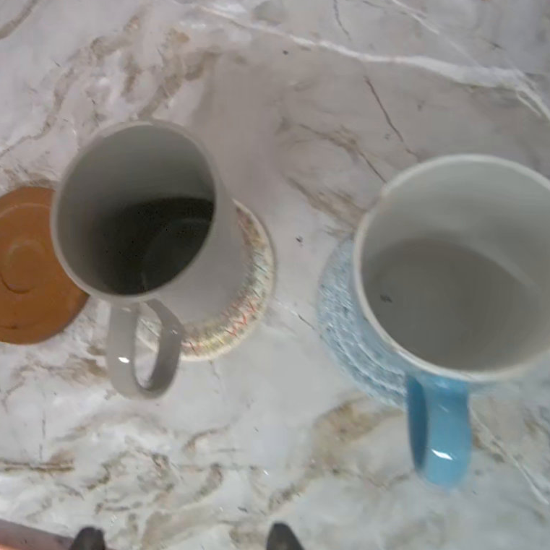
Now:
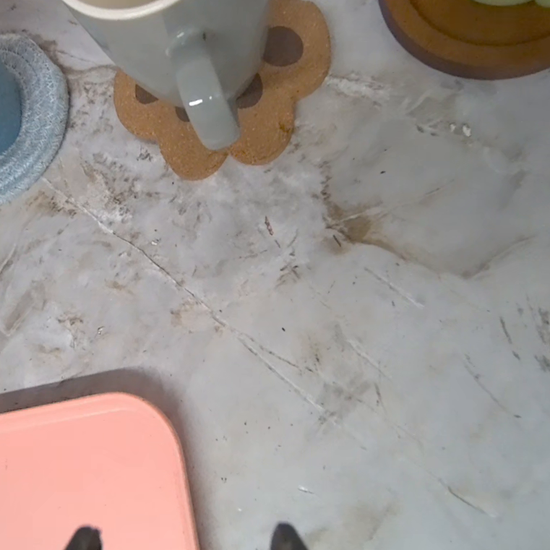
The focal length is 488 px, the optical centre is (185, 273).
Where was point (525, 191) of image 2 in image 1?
out of view
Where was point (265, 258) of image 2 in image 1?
out of view
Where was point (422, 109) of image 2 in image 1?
out of view
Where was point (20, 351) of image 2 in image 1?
out of view
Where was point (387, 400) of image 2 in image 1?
out of view
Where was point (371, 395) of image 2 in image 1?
out of view
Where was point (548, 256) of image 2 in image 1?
out of view
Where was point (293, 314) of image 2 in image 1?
out of view
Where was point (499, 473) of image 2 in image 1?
out of view
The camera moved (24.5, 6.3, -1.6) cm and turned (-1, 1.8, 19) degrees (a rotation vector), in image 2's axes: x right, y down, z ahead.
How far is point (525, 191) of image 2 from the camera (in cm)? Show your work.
In image 1: out of view, so can't triangulate
Depth ≈ 21.5 cm
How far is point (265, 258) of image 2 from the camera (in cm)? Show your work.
In image 1: out of view, so can't triangulate
Depth ≈ 24.6 cm
